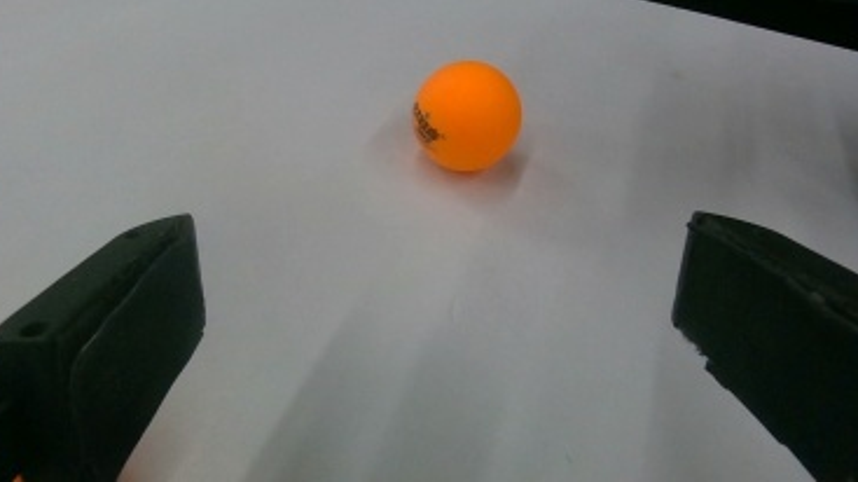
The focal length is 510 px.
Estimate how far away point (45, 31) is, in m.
0.27
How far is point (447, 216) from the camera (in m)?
0.18
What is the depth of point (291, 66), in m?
0.25
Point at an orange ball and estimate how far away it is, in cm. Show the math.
Pixel: (466, 108)
Edge pixels: (466, 62), (466, 171)
Size in the image = 171 - 62 = 109 px
Physical size ≈ 3.9 cm
Depth = focal length · physical size / size in the image = 510 · 3.9 / 109 = 18.2 cm
